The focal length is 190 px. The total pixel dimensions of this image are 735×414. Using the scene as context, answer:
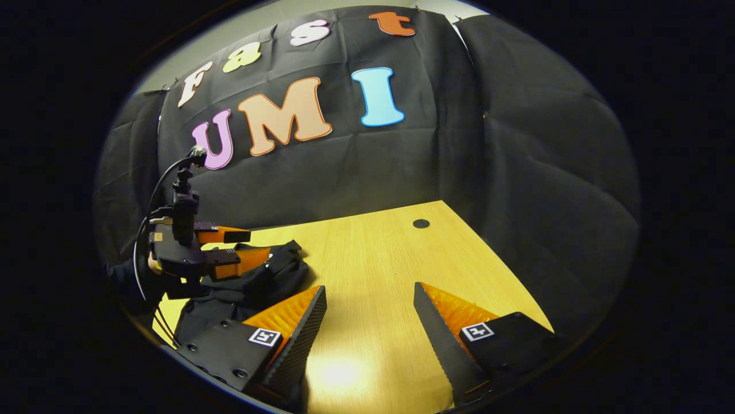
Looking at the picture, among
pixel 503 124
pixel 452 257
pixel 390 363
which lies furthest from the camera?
pixel 503 124

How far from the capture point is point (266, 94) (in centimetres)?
49.9

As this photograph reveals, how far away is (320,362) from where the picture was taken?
226 mm

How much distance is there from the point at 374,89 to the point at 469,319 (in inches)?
29.89

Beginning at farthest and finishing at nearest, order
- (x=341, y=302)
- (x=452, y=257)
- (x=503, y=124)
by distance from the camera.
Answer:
(x=503, y=124), (x=452, y=257), (x=341, y=302)

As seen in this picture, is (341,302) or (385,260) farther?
(385,260)

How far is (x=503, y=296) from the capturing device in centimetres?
27.8

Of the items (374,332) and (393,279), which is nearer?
(374,332)

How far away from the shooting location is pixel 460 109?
0.563 metres

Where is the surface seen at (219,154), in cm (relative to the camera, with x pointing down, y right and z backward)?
(-37.3, -67.2, -62.9)

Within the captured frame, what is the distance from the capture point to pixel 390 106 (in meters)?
0.557

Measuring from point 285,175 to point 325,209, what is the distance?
234 millimetres

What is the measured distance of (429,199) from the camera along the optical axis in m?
0.745

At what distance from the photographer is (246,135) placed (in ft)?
1.959

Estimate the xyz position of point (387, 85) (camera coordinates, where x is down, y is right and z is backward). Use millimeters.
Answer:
(-577, 86, -512)

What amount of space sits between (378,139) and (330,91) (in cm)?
28.5

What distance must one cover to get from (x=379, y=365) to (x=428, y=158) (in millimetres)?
730

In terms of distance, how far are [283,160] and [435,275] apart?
69.2cm

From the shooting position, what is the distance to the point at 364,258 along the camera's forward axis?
476mm

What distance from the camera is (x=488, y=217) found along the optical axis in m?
0.785

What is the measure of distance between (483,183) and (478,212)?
16.5cm

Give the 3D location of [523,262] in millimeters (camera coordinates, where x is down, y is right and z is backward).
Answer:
(189, 713, -599)

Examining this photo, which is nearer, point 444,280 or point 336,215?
point 444,280
